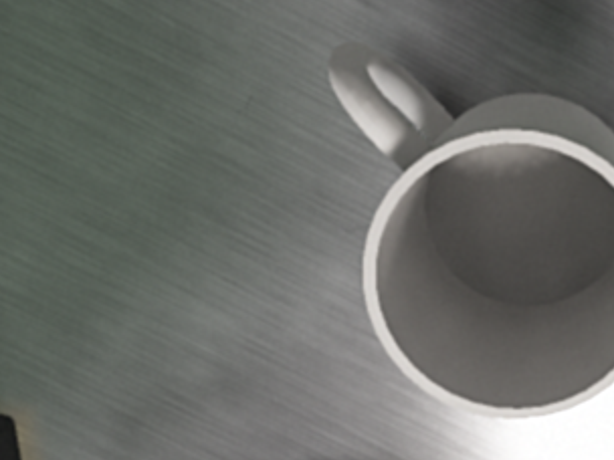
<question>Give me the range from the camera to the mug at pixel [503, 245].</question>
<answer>31.8 cm</answer>
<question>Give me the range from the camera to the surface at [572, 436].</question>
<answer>33.1 cm</answer>
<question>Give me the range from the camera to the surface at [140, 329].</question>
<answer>36.4 cm</answer>
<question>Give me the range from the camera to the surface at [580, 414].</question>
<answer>32.9 cm</answer>
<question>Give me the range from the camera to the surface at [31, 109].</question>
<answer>35.4 cm</answer>
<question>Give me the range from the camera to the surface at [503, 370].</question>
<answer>26.5 cm</answer>
